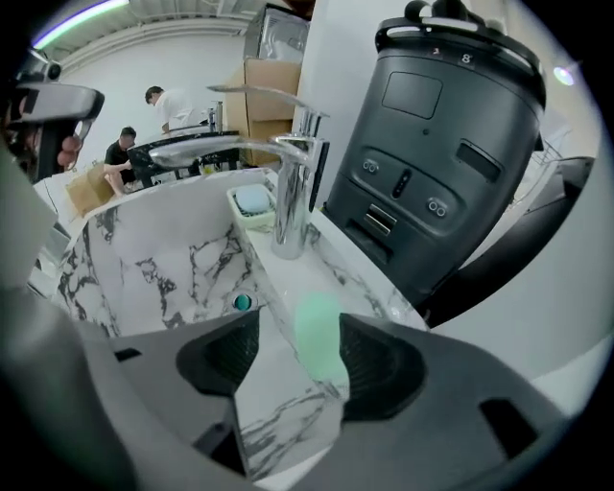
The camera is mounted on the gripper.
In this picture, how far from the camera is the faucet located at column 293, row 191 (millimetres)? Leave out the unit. 137
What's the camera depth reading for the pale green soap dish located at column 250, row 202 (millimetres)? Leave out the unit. 249
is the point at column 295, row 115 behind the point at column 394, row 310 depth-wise yes
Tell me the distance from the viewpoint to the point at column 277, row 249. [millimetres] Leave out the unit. 196
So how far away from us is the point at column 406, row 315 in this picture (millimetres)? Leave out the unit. 128
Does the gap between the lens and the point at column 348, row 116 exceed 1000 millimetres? no
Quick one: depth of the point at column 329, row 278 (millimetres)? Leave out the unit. 187
